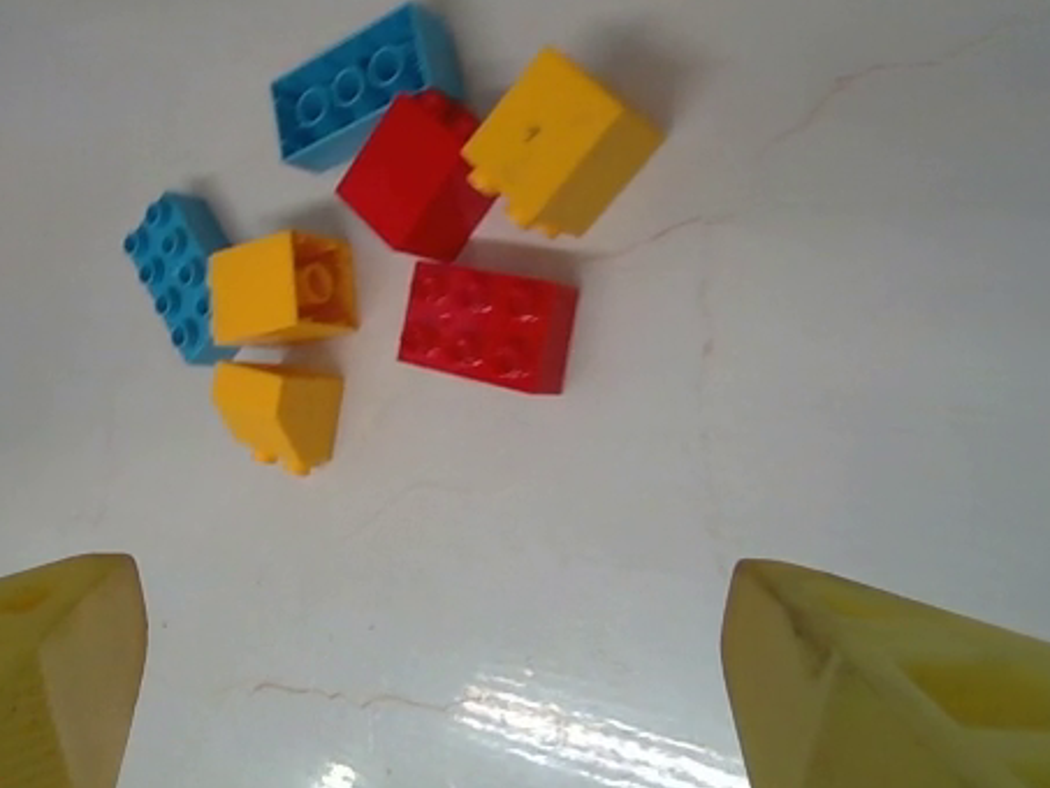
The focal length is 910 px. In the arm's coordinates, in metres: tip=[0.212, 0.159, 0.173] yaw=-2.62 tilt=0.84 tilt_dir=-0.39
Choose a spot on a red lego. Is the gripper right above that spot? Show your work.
Red lego: pixel (490, 327)
Where the gripper would land: (801, 502)
Gap right in the image ≈ -0.078 m
Gap up in the image ≈ 0.046 m
Image right, in the arm's axes = (cos(yaw), sin(yaw)) = (cos(-2.62), sin(-2.62)) = (-0.867, -0.498)
Image up, in the arm's axes = (-sin(yaw), cos(yaw)) = (0.498, -0.867)
Move = gap right × image right + gap up × image up = -0.078 × (-0.867, -0.498) + 0.046 × (0.498, -0.867) = (0.091, -0.001) m
Goal = tip + move = (0.212, 0.159) + (0.091, -0.001) = (0.303, 0.158) m
Length of the move = √(0.091² + (-0.001)²) = 0.091 m
Lined up (within 0.02 m)? 0.091 ≥ 0.02, so no
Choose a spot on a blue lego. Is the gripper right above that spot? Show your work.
Blue lego: pixel (337, 96)
Where the gripper would land: (801, 502)
Gap right in the image ≈ -0.134 m
Gap up in the image ≈ 0.126 m
Image right, in the arm's axes = (cos(yaw), sin(yaw)) = (cos(-2.62), sin(-2.62)) = (-0.867, -0.498)
Image up, in the arm's axes = (-sin(yaw), cos(yaw)) = (0.498, -0.867)
Move = gap right × image right + gap up × image up = -0.134 × (-0.867, -0.498) + 0.126 × (0.498, -0.867) = (0.179, -0.043) m
Goal = tip + move = (0.212, 0.159) + (0.179, -0.043) = (0.391, 0.116) m
Length of the move = √(0.179² + (-0.043)²) = 0.184 m
Lined up (within 0.02 m)? 0.184 ≥ 0.02, so no
